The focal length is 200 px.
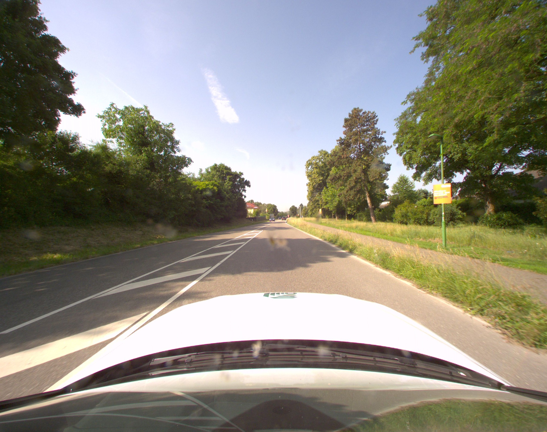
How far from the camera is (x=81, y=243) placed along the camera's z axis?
11461 millimetres

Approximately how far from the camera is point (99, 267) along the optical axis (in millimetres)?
6849

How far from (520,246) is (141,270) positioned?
42.3 ft

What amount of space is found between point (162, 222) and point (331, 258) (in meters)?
19.1

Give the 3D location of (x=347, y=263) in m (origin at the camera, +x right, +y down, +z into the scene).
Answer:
(2.28, 1.55, 6.61)

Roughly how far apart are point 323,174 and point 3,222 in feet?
165

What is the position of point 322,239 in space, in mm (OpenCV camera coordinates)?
(3007, 1576, 13451)

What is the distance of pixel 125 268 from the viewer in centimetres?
654

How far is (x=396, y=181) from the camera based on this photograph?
3995cm

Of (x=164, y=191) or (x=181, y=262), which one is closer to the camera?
(x=181, y=262)

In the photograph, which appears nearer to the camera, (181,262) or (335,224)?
(181,262)

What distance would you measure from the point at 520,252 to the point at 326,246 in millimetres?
6698

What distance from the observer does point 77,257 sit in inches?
330

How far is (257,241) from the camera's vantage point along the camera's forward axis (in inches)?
504

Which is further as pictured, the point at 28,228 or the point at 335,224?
the point at 335,224

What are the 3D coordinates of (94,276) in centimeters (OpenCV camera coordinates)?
(-506, 170, 567)

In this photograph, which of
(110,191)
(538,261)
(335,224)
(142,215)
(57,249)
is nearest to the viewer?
(538,261)

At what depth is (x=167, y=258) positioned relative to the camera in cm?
797

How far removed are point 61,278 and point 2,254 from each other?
5.98m

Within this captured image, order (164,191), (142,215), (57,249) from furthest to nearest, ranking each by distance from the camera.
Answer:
1. (164,191)
2. (142,215)
3. (57,249)

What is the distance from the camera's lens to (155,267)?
646 cm

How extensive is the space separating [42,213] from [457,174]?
36811 mm

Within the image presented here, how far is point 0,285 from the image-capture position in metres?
5.30
